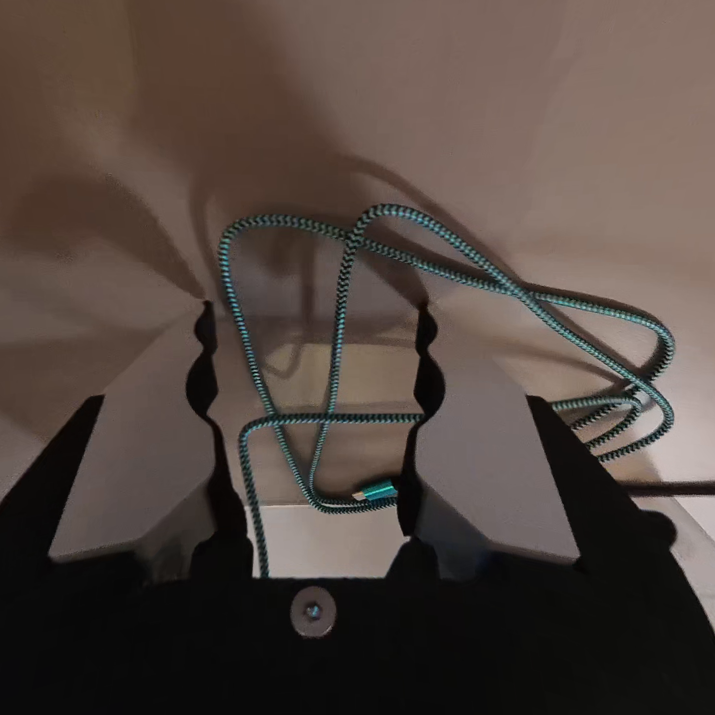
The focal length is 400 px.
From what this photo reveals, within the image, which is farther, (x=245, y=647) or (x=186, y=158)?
(x=186, y=158)

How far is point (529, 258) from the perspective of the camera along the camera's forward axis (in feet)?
0.476

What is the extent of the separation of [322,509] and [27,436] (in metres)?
0.161

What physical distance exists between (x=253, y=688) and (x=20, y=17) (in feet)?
0.517

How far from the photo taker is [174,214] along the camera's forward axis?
0.127m

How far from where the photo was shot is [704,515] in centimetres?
24.9

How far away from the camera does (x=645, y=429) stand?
202 mm

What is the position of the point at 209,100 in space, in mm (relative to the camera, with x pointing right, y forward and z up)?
(-44, 108, 75)

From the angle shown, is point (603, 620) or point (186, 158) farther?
point (186, 158)

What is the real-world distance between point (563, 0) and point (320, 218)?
0.273 feet

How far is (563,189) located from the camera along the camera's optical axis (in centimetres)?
13.1

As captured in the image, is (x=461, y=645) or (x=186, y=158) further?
(x=186, y=158)

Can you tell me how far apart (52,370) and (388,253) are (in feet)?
0.516

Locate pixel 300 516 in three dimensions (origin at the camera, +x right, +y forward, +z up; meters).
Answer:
(-0.035, 0.236, -0.092)

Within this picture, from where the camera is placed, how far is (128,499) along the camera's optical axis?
6.6 centimetres

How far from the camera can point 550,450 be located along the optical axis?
82mm

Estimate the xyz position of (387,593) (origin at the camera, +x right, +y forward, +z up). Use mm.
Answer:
(3, 54, -31)

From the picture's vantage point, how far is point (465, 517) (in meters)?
0.068

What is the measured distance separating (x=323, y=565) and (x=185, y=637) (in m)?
0.222

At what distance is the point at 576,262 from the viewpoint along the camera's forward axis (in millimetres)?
147

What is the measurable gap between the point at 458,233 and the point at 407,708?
0.126 metres
